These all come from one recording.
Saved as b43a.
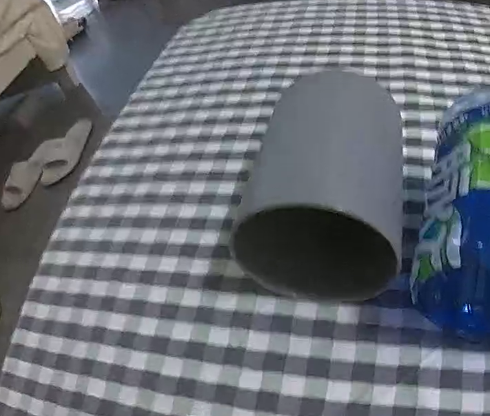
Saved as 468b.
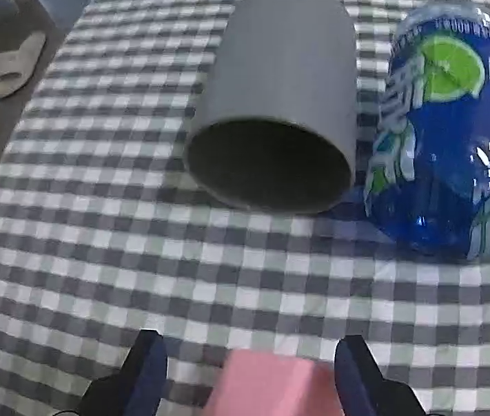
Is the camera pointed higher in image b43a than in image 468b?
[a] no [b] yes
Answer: b
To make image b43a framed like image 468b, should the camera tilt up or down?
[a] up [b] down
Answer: b
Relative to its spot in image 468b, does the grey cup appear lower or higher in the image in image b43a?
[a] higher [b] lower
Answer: b
